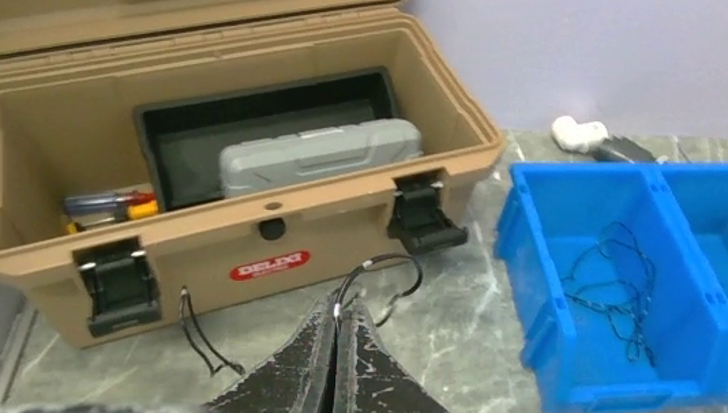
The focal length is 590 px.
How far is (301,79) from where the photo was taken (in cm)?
66.5

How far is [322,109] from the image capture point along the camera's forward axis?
2.196 ft

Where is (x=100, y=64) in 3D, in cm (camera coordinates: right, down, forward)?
(-25.5, -13.7, 57.7)

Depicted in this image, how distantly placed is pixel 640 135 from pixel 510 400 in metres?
0.471

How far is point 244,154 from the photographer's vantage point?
0.541 metres

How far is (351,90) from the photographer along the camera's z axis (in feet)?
2.213

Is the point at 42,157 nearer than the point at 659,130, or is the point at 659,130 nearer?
the point at 42,157

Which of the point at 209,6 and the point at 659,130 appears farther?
the point at 659,130

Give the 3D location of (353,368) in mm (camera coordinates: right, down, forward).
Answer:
(-2, 26, 93)

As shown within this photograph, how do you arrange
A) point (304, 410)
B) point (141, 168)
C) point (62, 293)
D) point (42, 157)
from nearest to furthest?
point (304, 410)
point (62, 293)
point (42, 157)
point (141, 168)

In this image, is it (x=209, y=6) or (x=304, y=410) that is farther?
(x=209, y=6)

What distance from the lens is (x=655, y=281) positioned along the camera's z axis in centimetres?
58.7

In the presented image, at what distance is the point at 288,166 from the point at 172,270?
138mm

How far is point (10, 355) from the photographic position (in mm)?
565

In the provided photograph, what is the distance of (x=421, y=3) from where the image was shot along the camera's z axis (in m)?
0.695

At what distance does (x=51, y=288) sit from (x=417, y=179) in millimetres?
311

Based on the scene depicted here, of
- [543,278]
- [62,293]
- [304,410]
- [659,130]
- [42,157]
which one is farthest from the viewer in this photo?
[659,130]

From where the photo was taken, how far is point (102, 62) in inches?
22.81

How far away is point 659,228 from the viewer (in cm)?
58.4

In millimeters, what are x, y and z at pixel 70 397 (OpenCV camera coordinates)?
(-271, 176, 533)

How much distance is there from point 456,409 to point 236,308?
0.798ft

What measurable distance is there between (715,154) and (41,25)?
84.3cm

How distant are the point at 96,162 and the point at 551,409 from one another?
532 mm
